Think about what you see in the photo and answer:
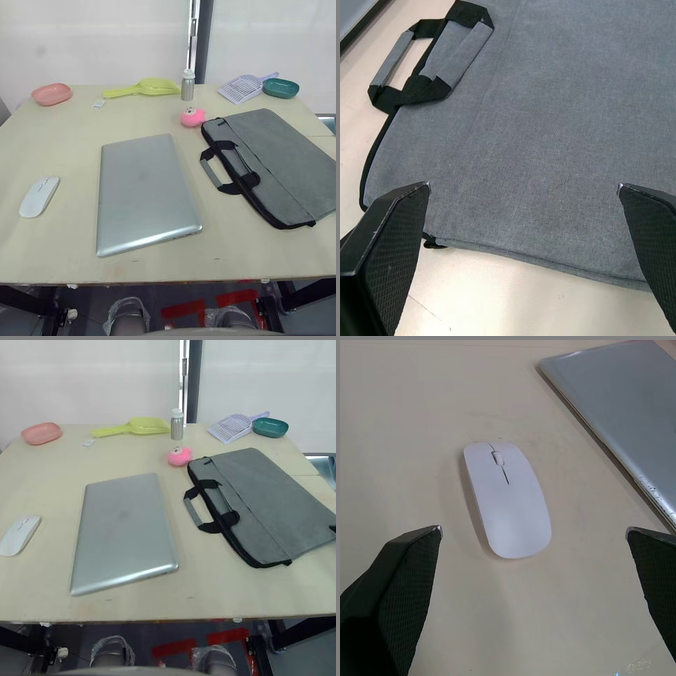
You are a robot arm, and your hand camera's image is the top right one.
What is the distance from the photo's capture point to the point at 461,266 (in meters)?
0.191

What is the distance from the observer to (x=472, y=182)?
215 millimetres

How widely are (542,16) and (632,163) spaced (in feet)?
0.674

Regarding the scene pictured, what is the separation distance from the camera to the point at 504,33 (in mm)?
302

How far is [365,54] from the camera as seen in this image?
331 mm

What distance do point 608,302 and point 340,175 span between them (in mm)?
239

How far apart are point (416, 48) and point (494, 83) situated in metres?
0.134

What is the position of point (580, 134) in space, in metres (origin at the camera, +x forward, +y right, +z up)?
(0.227, 0.059, 0.028)

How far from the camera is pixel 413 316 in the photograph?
0.180m

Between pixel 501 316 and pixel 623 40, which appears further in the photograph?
pixel 623 40

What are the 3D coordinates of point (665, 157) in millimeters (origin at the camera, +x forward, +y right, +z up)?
(213, 121, 8)

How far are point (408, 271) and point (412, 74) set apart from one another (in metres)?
0.248

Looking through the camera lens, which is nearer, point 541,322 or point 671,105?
point 541,322

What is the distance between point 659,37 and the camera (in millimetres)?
287

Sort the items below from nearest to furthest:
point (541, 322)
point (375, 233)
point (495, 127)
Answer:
point (375, 233) → point (541, 322) → point (495, 127)

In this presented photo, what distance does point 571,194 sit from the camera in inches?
7.99

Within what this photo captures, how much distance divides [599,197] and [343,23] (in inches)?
15.00

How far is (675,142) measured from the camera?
219 mm

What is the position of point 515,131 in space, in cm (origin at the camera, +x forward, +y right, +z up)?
(23.3, 0.6, 3.1)

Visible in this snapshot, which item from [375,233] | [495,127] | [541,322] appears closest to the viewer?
[375,233]

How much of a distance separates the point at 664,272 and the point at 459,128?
19.6 cm

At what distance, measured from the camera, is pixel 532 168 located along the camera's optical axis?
21.6cm
